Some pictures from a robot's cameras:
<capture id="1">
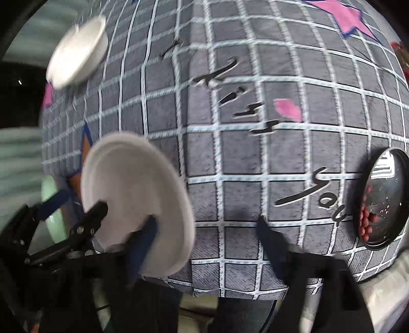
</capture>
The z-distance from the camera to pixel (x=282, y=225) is 4.5 inches.
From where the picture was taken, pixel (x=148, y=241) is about 3.3 inches away.
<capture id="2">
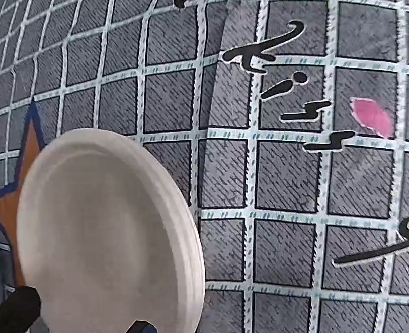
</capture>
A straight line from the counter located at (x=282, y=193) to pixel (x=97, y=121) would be 5.7 inches long.
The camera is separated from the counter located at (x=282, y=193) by 6.7 inches.
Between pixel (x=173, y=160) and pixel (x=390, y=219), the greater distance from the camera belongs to pixel (x=173, y=160).
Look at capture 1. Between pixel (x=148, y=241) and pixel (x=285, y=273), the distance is 3.1 inches.
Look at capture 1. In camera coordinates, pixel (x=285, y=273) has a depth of 2.4 inches.
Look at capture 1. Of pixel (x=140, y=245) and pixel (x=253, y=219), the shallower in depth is pixel (x=140, y=245).
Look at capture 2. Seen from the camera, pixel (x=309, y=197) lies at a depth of 6.5 inches.
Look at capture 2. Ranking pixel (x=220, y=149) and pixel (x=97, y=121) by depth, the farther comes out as pixel (x=97, y=121).
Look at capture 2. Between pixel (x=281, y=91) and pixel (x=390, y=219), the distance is 3.8 inches.
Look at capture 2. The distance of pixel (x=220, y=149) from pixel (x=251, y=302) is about 3.7 inches.
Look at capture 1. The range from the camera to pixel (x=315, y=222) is 4.2 inches.
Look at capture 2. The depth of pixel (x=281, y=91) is 6.7 inches.
